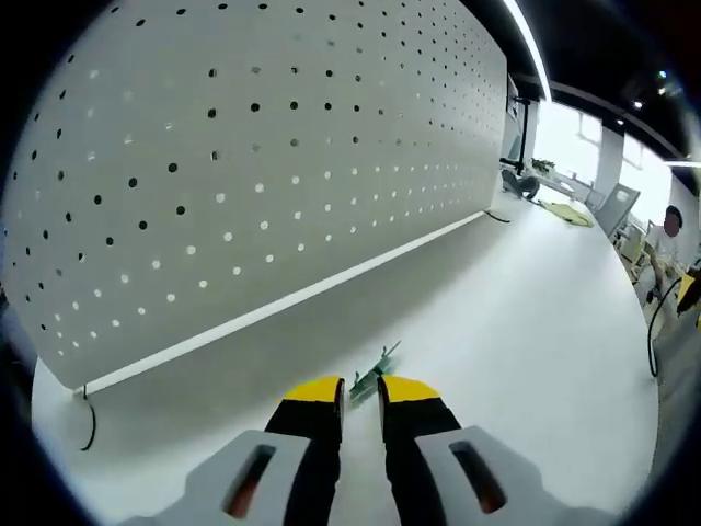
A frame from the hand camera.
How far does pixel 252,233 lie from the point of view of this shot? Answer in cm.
It's about 14.1 cm away.

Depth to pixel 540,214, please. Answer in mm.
That's 504 mm.

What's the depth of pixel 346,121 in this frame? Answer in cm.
Looks like 14.4 cm.

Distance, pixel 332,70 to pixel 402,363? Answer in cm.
It's about 20.7 cm.

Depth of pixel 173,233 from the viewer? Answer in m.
I'd estimate 0.103 m.

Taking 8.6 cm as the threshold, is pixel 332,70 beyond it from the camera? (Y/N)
Y

